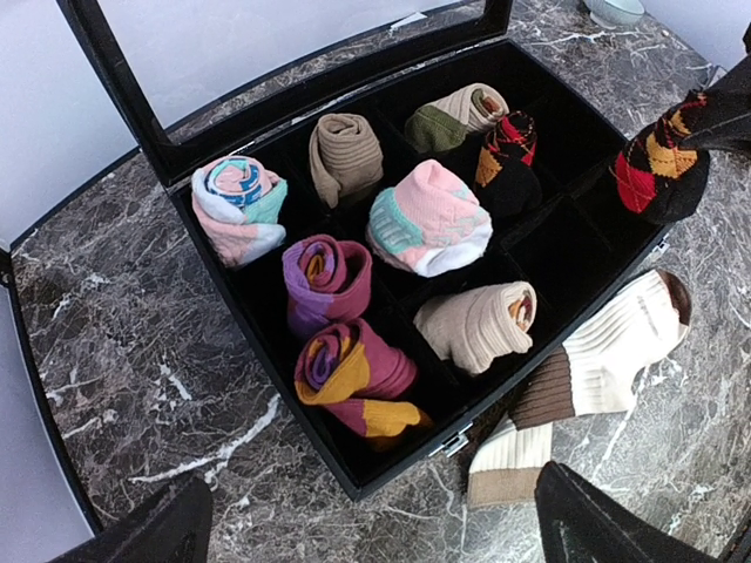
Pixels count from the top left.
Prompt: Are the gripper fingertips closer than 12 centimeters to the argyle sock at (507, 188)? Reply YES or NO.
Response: NO

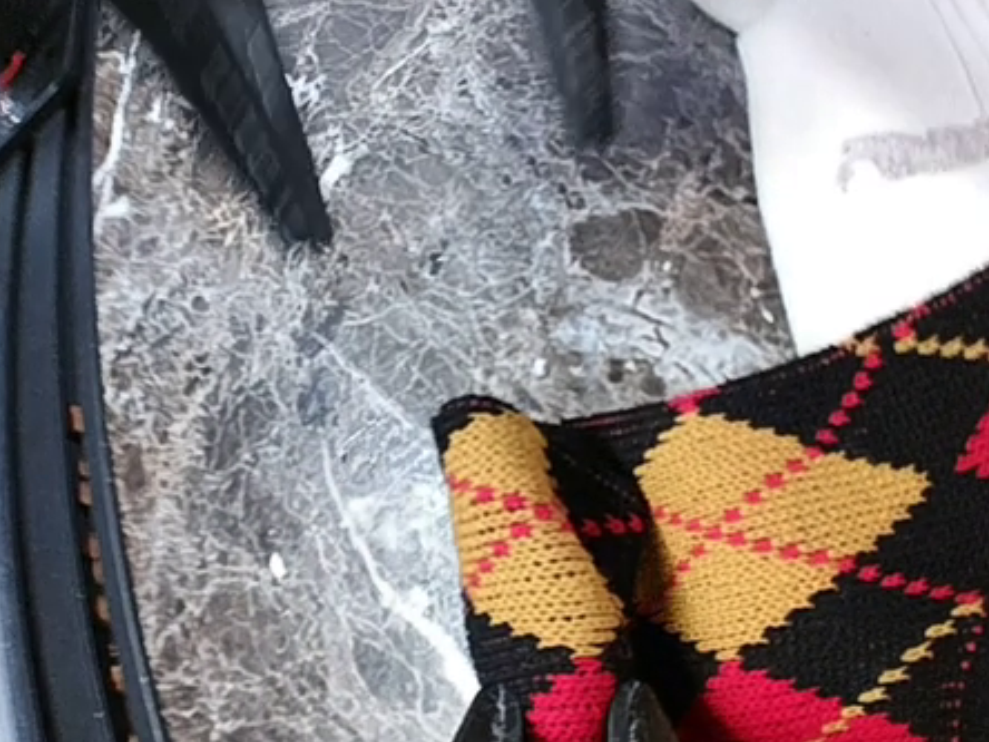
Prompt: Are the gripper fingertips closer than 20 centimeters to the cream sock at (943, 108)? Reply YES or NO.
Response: YES

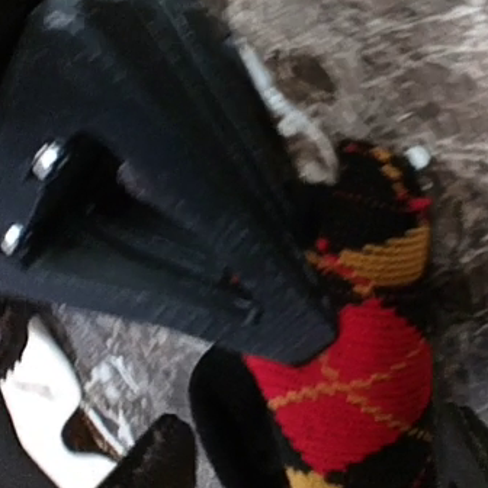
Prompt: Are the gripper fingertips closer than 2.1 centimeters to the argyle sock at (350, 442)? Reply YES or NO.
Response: YES

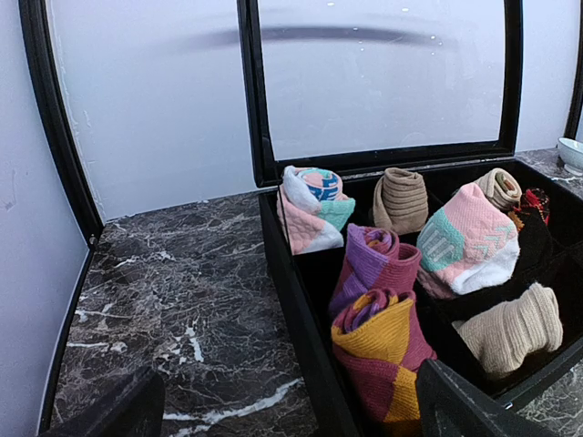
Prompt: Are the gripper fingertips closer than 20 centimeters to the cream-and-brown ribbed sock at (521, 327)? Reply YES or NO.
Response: YES

